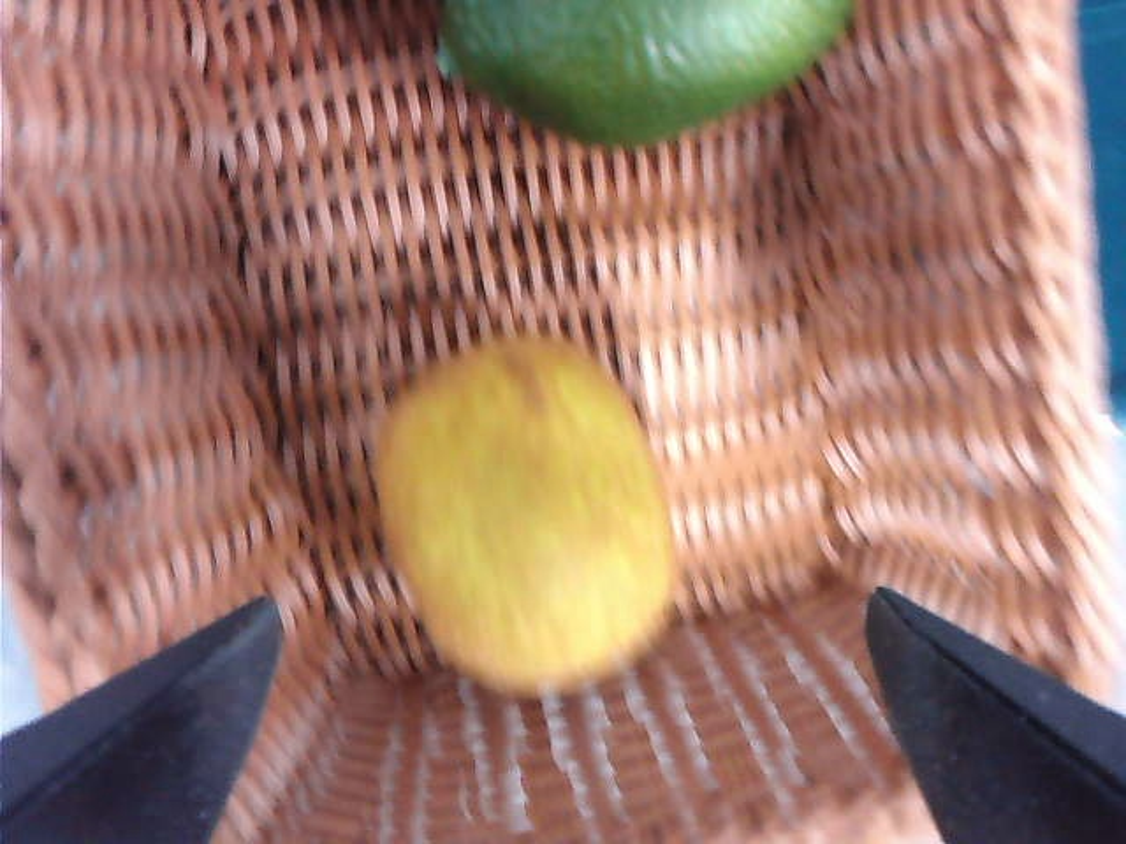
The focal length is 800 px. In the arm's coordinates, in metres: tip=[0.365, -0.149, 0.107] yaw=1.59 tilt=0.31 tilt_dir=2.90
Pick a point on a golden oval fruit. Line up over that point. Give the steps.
Golden oval fruit: pixel (525, 514)
Where the gripper would land: (570, 575)
Error right in the image ≈ -0.008 m
Error up in the image ≈ 0.011 m
Image right, in the arm's axes = (cos(yaw), sin(yaw)) = (cos(1.59), sin(1.59)) = (-0.019, 1.000)
Image up, in the arm's axes = (-sin(yaw), cos(yaw)) = (-1.000, -0.019)
Move = error right · image right + error up · image up = -0.008 · (-0.019, 1.000) + 0.011 · (-1.000, -0.019) = (-0.011, -0.008) m
New position = tip + move = (0.365, -0.149) + (-0.011, -0.008) = (0.354, -0.157) m
Distance to move = √((-0.011)² + (-0.008)²) = 0.014 m
Lined up to begin with (within 0.02 m)? 0.014 < 0.02, so yes
